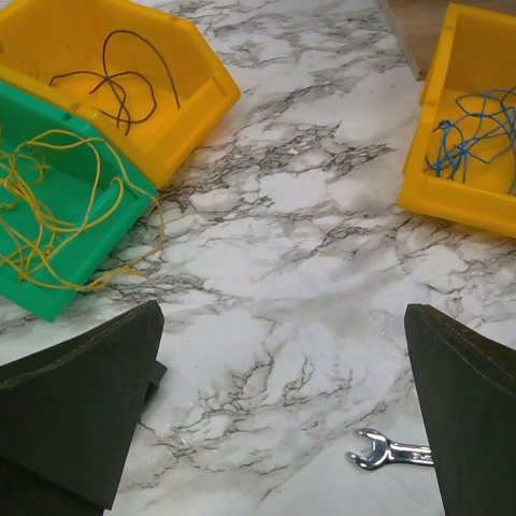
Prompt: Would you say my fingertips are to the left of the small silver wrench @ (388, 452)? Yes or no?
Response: yes

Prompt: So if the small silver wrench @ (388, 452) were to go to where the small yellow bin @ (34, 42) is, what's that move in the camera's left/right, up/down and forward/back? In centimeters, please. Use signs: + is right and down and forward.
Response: -28.3, -30.9, 8.7

